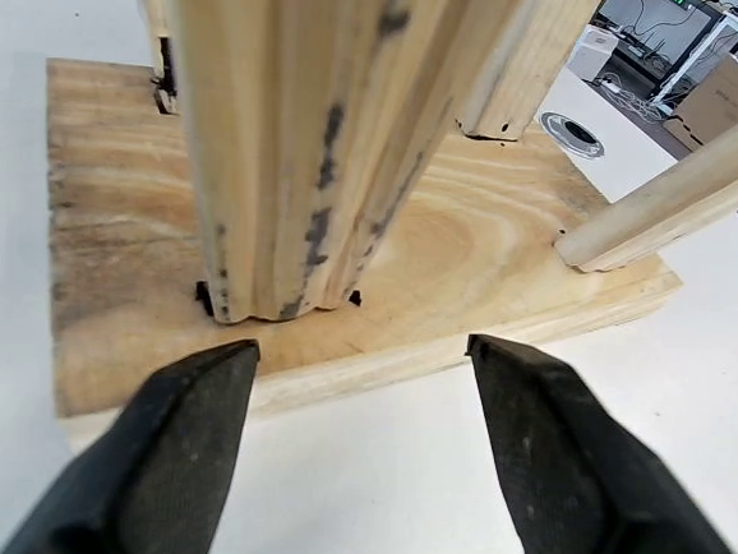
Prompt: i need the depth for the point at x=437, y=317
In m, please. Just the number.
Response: 0.138

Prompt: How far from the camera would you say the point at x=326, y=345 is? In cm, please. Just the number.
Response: 12.1

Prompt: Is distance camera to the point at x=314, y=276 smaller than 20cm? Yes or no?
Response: yes

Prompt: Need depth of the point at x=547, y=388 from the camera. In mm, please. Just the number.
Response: 65

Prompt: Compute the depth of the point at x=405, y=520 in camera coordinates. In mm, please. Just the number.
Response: 116

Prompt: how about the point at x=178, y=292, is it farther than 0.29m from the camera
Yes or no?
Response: no

